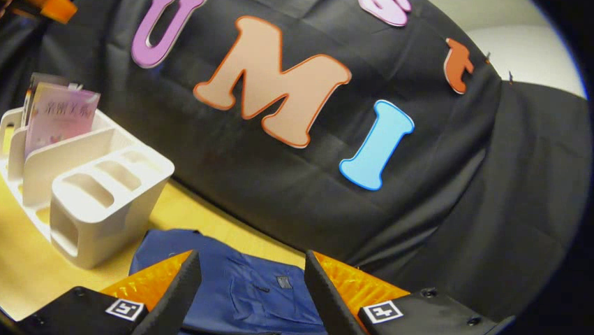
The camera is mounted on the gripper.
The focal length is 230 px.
> Pixel (239, 217) — depth?
(A) 74.0 centimeters
(B) 214.8 centimeters
(C) 126.1 centimeters
(A)
> what depth is pixel (141, 234) at
(A) 40.0 centimeters
(B) 20.7 centimeters
(A)
> Along the viewing direction, how far away is pixel (343, 73)?
(A) 133.3 centimeters
(B) 27.8 centimeters
(C) 60.9 centimeters
(D) 291.9 centimeters
(C)
> What's the depth of pixel (340, 111) in this frame?
(A) 114.4 centimeters
(B) 65.5 centimeters
(C) 37.5 centimeters
(B)
> What is the true 3D distance from pixel (269, 302) to pixel (343, 73)?
(A) 37.4 centimeters
(B) 20.5 centimeters
(C) 68.4 centimeters
(C)
> distance from camera to pixel (418, 172)?
(A) 15.5 centimeters
(B) 73.5 centimeters
(C) 33.8 centimeters
(B)
